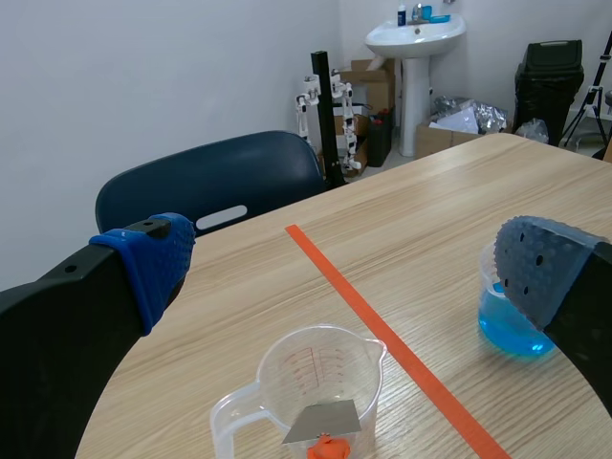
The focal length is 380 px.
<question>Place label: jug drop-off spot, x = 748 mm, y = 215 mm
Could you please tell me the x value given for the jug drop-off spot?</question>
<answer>The x value given for the jug drop-off spot is 748 mm.</answer>
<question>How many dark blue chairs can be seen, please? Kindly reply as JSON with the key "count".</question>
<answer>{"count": 1}</answer>
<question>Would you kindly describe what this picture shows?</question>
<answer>Two gripper fingers with blue tips reach over a light wooden table holding a clear measuring jug, a container of blue liquid and a strip of orange tape, with a dark blue chair and a white sink behind.</answer>
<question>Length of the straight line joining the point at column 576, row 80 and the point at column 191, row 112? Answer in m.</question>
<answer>2.08 m</answer>
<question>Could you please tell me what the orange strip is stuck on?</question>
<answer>The wooden table</answer>
